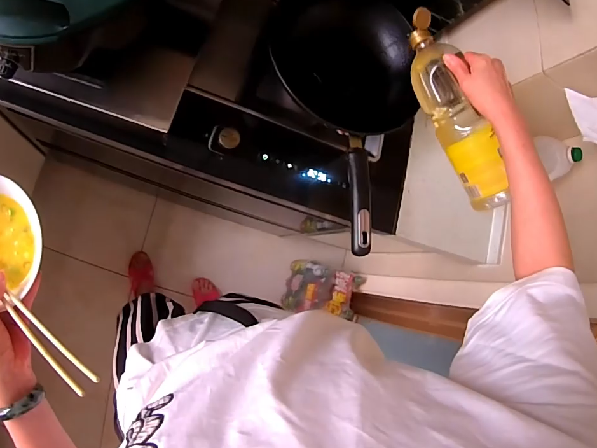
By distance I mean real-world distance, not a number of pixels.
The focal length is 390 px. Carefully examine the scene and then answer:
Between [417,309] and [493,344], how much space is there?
115.1 cm

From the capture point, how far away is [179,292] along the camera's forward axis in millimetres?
1390

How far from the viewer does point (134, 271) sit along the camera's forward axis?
1.294 metres

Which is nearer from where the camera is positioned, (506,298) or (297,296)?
(506,298)

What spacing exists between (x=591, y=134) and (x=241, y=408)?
690 mm

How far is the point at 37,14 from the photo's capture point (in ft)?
1.057

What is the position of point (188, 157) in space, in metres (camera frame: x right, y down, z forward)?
(-0.304, -0.179, 1.038)

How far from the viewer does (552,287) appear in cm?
35.7

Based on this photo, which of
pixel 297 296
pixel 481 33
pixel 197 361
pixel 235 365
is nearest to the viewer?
pixel 235 365

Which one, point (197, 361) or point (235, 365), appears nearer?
point (235, 365)

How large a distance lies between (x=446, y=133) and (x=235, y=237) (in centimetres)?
102.0

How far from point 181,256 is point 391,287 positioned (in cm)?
76.0

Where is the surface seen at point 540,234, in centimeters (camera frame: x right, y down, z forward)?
(28.4, 1.9, 39.9)

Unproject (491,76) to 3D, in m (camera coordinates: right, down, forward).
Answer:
(0.250, -0.184, 0.434)

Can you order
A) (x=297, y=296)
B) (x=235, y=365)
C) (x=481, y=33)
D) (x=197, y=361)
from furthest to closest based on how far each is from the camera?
(x=297, y=296)
(x=481, y=33)
(x=197, y=361)
(x=235, y=365)

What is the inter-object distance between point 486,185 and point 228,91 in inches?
19.22

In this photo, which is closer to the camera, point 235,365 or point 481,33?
point 235,365

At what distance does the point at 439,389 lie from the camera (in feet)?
0.962

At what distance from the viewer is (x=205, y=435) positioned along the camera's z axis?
0.871 feet

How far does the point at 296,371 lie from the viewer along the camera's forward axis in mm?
333

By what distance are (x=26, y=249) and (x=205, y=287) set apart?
3.572ft

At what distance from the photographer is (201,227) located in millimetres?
1412

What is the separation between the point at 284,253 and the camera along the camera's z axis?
59.60 inches
